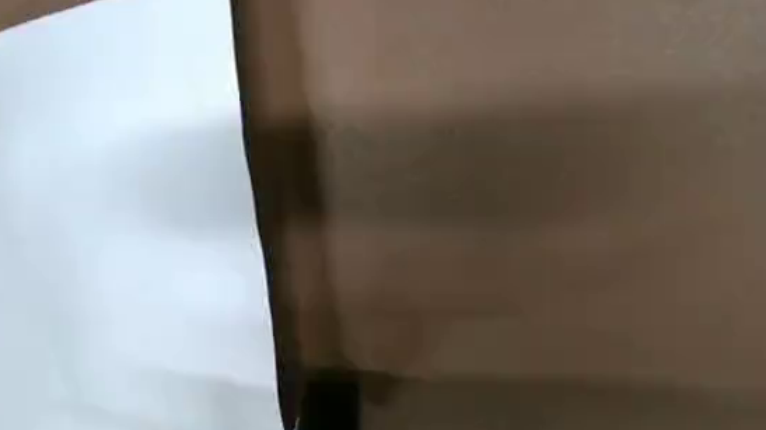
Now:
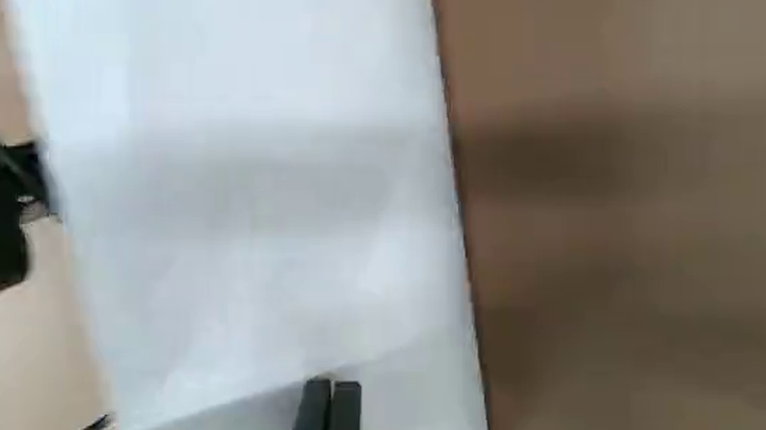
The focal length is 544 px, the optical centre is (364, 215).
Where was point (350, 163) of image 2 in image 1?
out of view
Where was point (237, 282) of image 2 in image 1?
out of view
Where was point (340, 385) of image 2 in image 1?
on the gripper
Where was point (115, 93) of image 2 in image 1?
out of view
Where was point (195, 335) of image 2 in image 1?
out of view
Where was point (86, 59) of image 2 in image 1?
out of view
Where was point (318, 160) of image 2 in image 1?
out of view
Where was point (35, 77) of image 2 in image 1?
out of view
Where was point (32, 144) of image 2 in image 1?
out of view
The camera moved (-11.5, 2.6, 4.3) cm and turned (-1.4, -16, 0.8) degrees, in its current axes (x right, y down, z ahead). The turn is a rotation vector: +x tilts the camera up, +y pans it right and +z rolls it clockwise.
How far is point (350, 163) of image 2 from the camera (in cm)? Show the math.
Match in image 1: out of view, so can't triangulate
Depth ≈ 17.4 cm
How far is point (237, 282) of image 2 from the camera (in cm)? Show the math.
Match in image 1: out of view, so can't triangulate
Depth ≈ 15.9 cm
